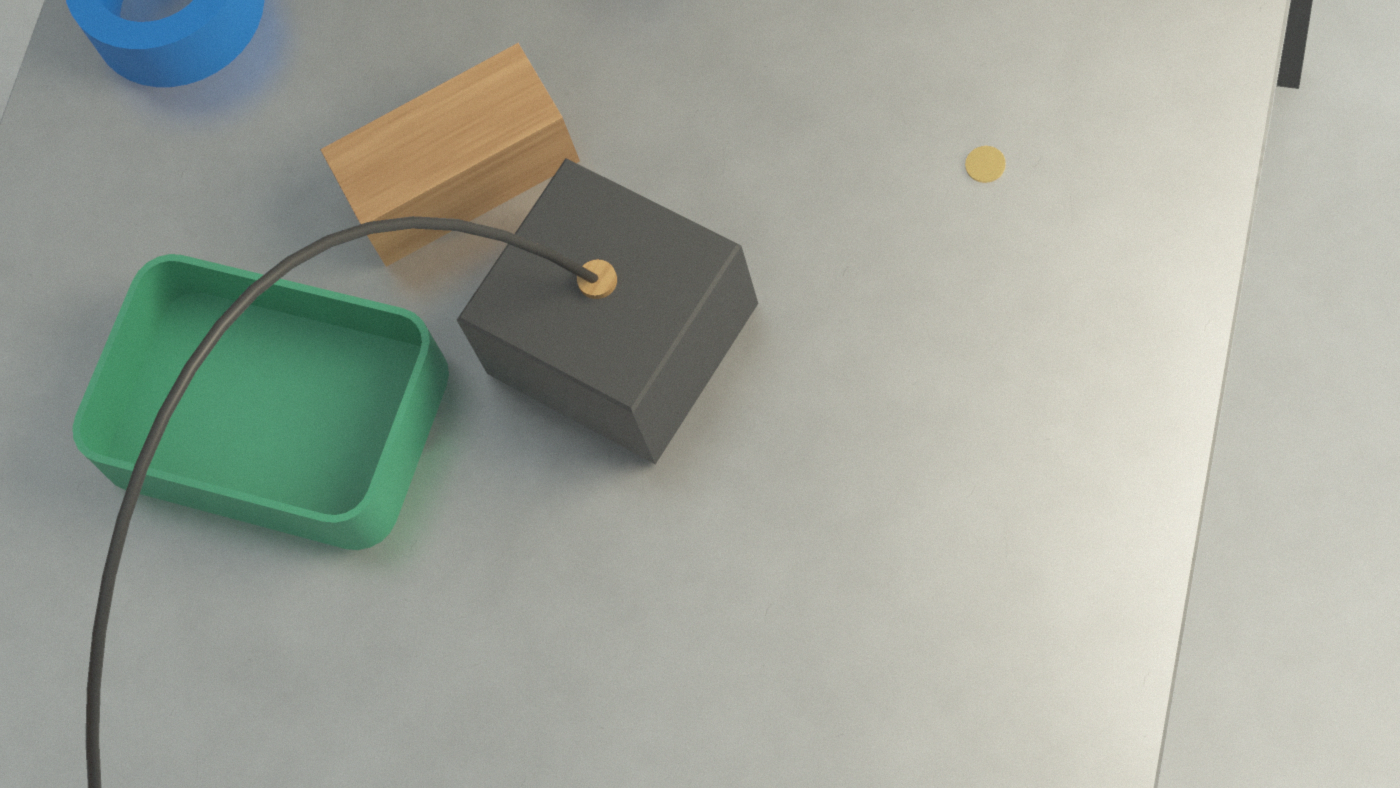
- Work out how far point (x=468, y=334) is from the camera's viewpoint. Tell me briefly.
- Approximately 1.42 m.
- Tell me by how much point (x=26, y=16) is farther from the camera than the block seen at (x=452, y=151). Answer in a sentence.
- It's 1.04 m deeper.
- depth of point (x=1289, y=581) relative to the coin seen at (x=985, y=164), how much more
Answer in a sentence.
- Point (x=1289, y=581) is 0.63 m farther back.
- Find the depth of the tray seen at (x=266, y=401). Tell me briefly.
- Roughly 1.49 m.
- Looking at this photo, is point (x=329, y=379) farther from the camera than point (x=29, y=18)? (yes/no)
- No
